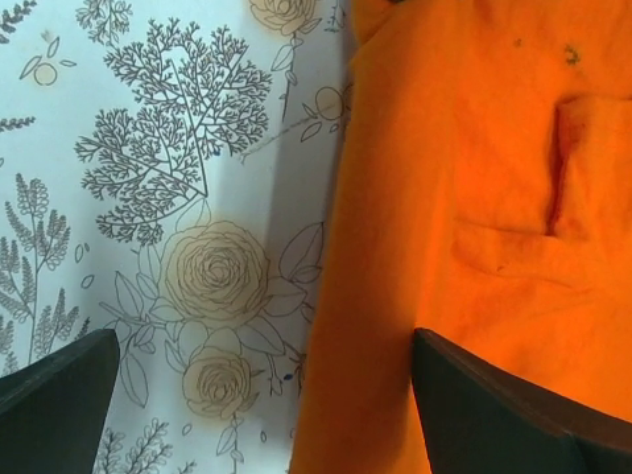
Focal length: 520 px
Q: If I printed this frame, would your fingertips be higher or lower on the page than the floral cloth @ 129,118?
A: In the frame, the fingertips appear lower than the floral cloth @ 129,118.
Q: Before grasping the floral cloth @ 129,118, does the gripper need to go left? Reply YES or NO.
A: YES
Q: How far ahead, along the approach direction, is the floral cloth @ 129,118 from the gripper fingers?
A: Close to 3.1 inches.
